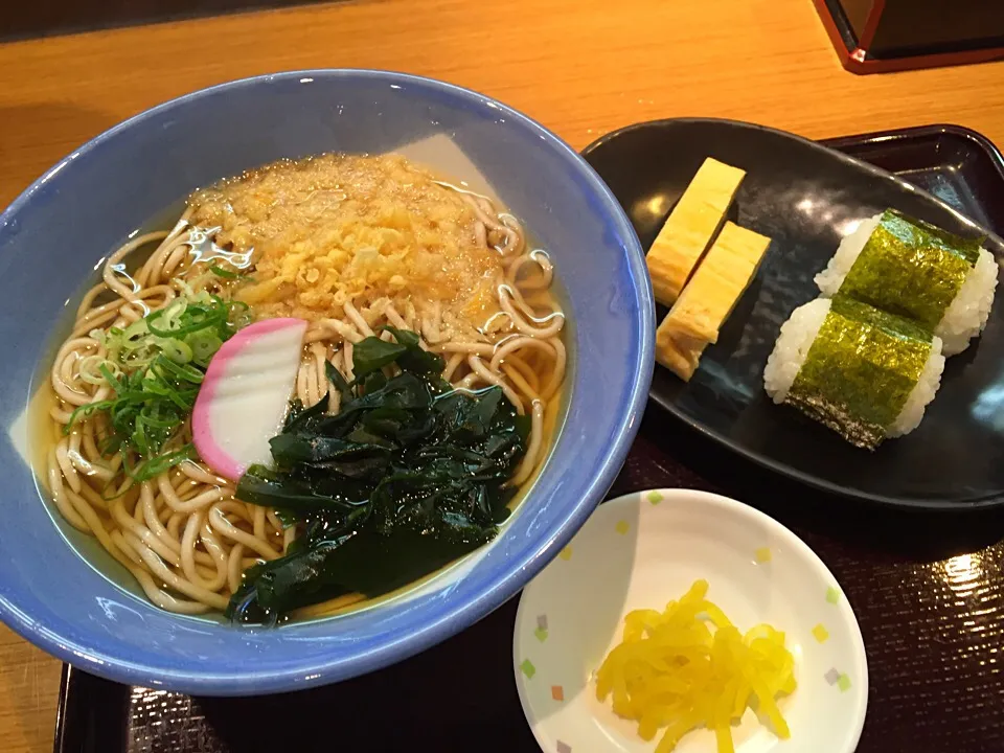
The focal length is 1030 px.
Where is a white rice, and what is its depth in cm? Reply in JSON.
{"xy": [956, 313], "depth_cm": 36.5}
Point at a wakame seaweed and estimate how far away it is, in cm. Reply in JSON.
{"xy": [382, 480], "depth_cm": 28.1}
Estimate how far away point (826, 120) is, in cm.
42.8
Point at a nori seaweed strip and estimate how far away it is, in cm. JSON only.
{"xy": [860, 370], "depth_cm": 35.4}
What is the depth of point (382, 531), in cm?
27.7
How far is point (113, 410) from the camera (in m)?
0.298
